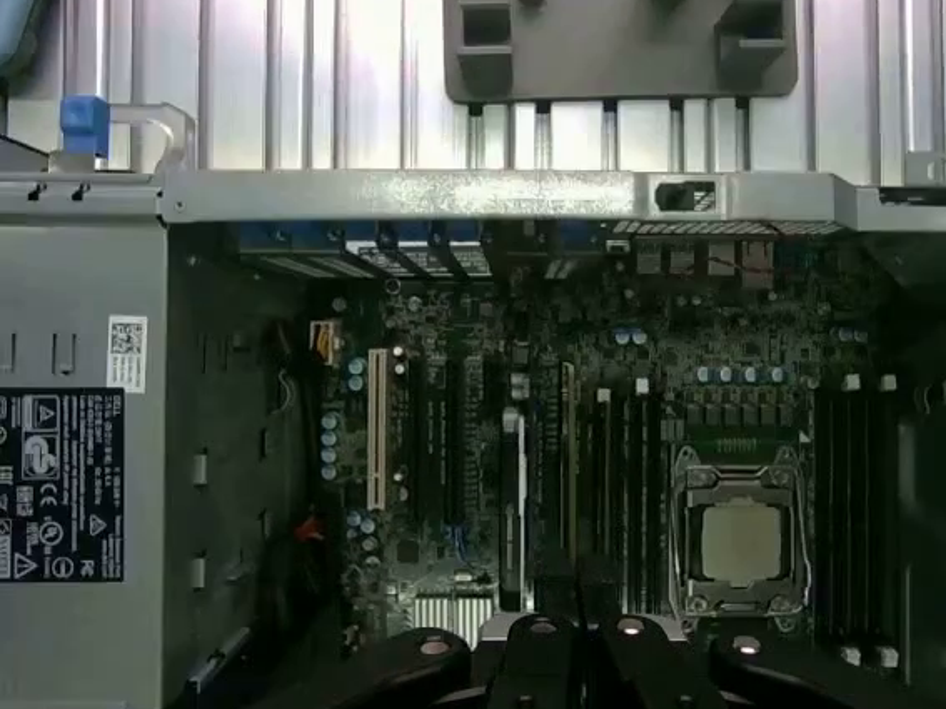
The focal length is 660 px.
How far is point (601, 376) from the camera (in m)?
0.367
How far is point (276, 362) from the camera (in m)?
0.312
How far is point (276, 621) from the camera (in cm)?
29.2
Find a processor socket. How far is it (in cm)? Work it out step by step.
Location: (738, 543)
Opposite edges: (741, 469), (741, 614)
Apparent size = 614 - 469 = 145 px
Actual size ≈ 8.0 cm
Depth = focal length · actual size / apparent size = 660 · 8.0 / 145 = 36.4 cm
